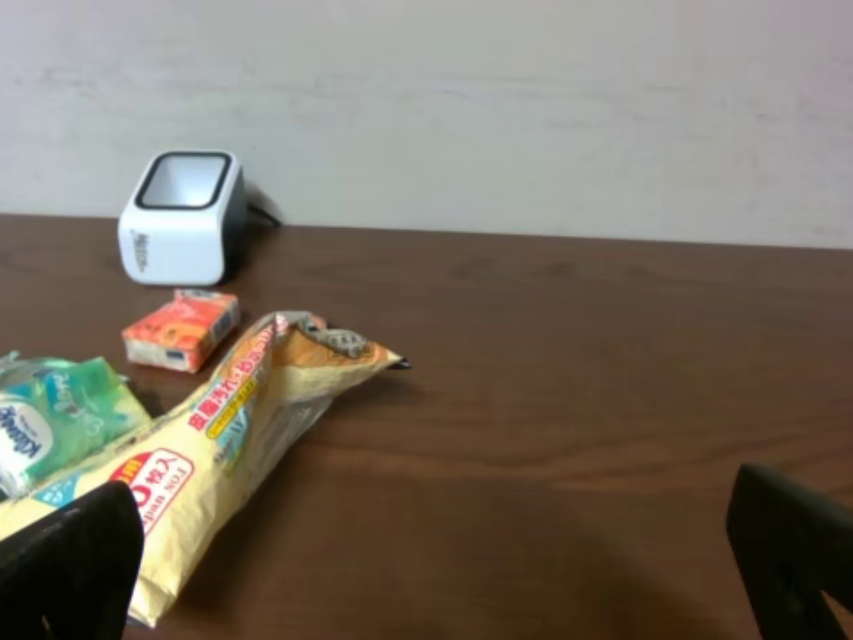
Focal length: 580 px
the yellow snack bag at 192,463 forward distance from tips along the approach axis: 11.5 cm.
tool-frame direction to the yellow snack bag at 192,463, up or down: Down.
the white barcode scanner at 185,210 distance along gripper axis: 39.8 cm.
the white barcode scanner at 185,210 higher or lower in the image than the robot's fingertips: Higher.
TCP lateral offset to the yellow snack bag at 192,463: Left: 9.4 cm.
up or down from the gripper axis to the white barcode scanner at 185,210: Down.
